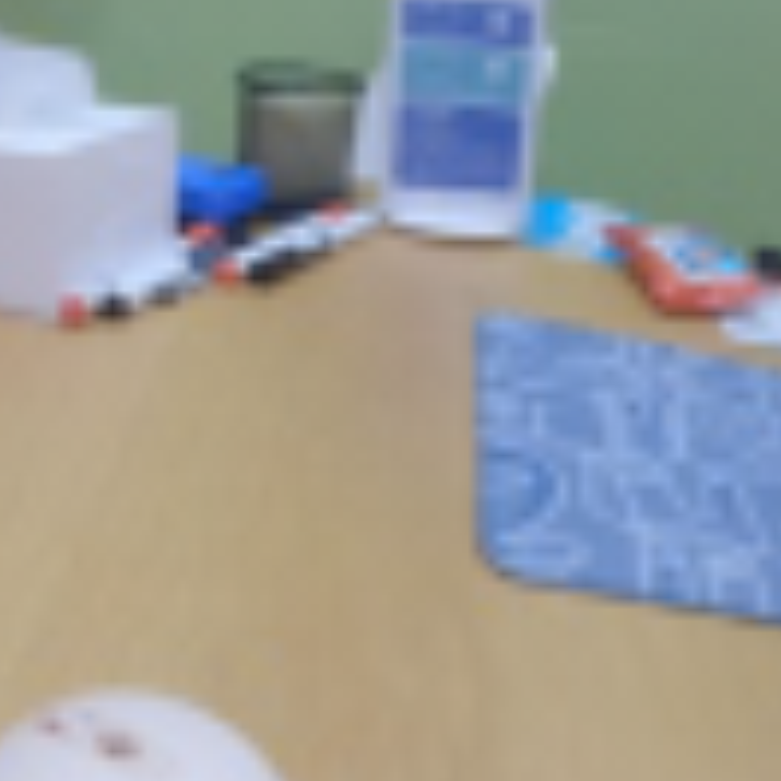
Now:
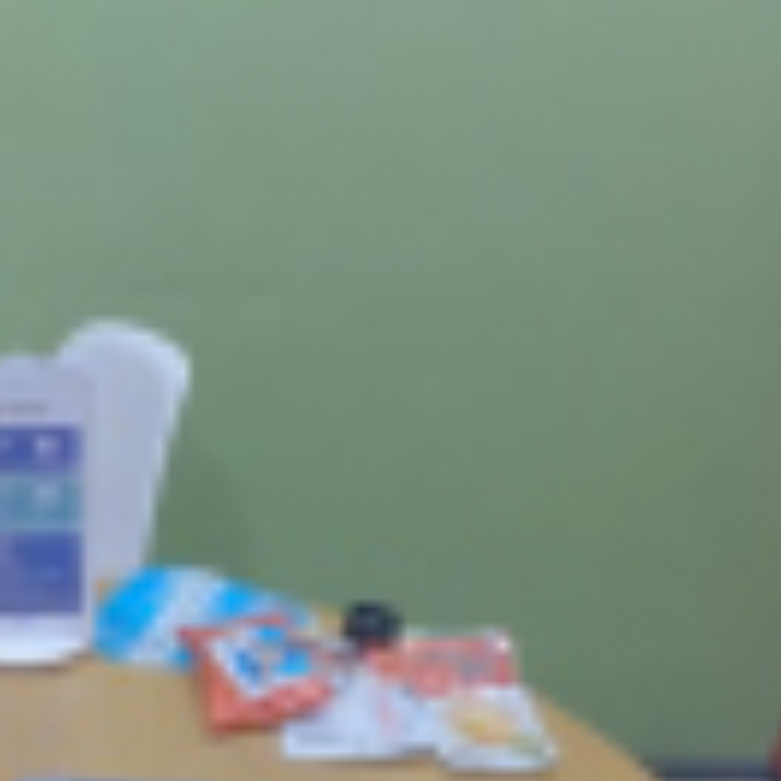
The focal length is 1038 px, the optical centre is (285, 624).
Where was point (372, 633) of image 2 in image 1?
[777, 272]
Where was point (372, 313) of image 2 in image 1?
[700, 49]
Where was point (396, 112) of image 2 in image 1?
out of view
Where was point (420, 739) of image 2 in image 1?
out of view
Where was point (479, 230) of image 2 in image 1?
out of view
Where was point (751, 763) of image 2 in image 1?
out of view
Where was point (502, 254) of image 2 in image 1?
out of view
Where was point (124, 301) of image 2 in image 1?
hidden
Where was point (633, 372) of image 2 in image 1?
out of view
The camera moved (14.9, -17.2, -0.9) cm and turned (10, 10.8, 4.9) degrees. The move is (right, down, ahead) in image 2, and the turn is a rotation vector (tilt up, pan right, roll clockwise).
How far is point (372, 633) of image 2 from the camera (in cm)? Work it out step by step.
Same point in image 1: (777, 272)
Lens distortion: too large to triangulate
Depth ≈ 78.4 cm
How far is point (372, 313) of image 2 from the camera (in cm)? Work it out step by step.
Same point in image 1: (700, 49)
Lens distortion: too large to triangulate
Depth ≈ 142.5 cm
